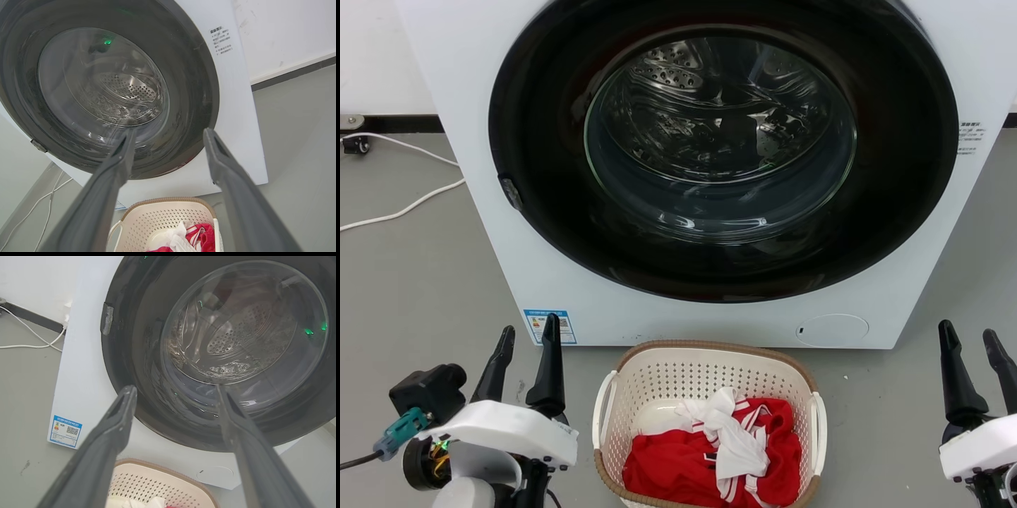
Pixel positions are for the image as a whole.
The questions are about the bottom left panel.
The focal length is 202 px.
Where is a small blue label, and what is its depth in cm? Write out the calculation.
Position in the image: (65, 431)
Opposite edges: (51, 427), (78, 436)
Apparent size = sqrt((78 - 51)**2 + (436 - 427)**2) = 28 px
Real size ~ 7.3 cm
Distance from the camera = focal length * real size / apparent size = 202 * 7.3 / 28 = 52.7 cm
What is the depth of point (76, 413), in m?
0.482
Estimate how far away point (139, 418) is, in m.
0.436
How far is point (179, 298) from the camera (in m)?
0.337
